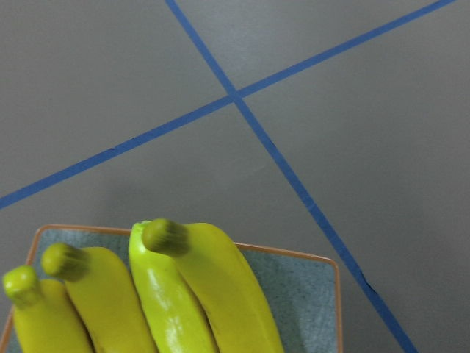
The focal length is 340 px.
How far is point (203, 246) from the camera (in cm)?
19.4
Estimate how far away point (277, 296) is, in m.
0.240
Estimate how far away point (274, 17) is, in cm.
40.4
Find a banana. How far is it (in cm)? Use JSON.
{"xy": [217, 272], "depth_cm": 19.5}
